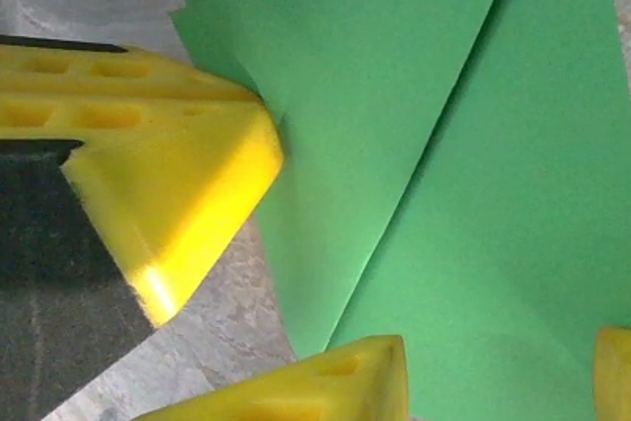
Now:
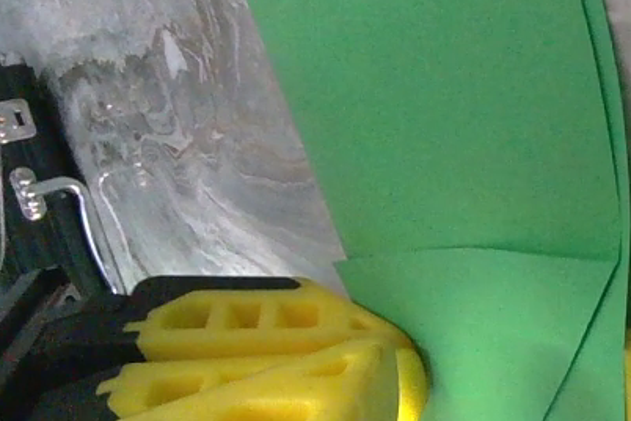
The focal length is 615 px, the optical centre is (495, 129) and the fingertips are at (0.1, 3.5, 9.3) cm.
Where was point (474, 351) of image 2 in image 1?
[343, 88]
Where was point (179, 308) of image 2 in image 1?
out of view
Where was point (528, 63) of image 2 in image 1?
out of view
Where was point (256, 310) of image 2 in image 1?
[64, 64]
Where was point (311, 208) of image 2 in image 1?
out of view
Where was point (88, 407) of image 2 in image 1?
out of view
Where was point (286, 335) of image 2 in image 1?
[99, 80]
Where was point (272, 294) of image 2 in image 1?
[88, 54]
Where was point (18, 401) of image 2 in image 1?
out of view
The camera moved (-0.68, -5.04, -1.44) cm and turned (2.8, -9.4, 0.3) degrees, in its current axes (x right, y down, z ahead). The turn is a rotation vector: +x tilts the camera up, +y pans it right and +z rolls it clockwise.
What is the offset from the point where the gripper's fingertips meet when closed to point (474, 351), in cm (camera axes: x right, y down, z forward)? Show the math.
Match in image 1: (343, 88)
Lens distortion: small
Without the rotation = (343, 88) rotated by (-2.8, 9.4, -0.3) degrees = (447, 119)
Parallax in y = 119 − 351 = -232 px
Pixels from centre = 119 − 129 = -10 px
Depth = (focal length × move down − pixels from centre × move ahead) / parallax = (615 × (-5.04) − (-10) × (-1.44)) / (-232) = (-3099.6 − 14.4) / (-232) = -3114 / (-232) = 13.4 cm
Right of the camera = (x − centre x) × depth / focal length = (474 − 495) × 13.4 / 615 = -0.5 cm
Down from the camera = (y − centre y) × depth / focal length = (351 − 129) × 13.4 / 615 = 4.8 cm
From the fingertips = (right, down, depth) − fingertips = (-0.5, 4.8, 13.4) − (0.1, 3.5, 9.3) = (-0.6, 1.3, 4.1) cm
Between the fingers? no
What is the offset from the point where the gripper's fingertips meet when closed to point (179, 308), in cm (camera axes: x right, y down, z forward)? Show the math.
Match in image 1: out of view, so can't triangulate
Depth ≈ 14.5 cm
Right of the camera = (x − centre x) × depth / focal length = (179 − 495) × 14.5 / 615 = -7.5 cm
Down from the camera = (y − centre y) × depth / focal length = (308 − 129) × 14.5 / 615 = 4.2 cm
From the fingertips = (right, down, depth) − fingertips = (-7.5, 4.2, 14.5) − (0.1, 3.5, 9.3) = (-7.6, 0.7, 5.2) cm
Between the fingers? no
